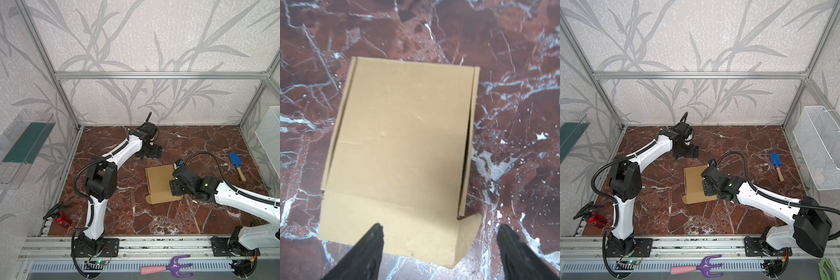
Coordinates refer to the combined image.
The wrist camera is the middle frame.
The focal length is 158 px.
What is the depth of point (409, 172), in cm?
16.7
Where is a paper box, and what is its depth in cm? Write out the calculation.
Pixel: (401, 145)
Opposite edges: (327, 156), (469, 168)
Span in pixels = √((469 - 327)² + (168 - 156)²) = 143 px
Real span ≈ 15.8 cm
Depth = focal length × real span / span in pixels = 158 × 15.8 / 143 = 17.5 cm
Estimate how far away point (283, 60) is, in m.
0.266
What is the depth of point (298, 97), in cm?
25.2
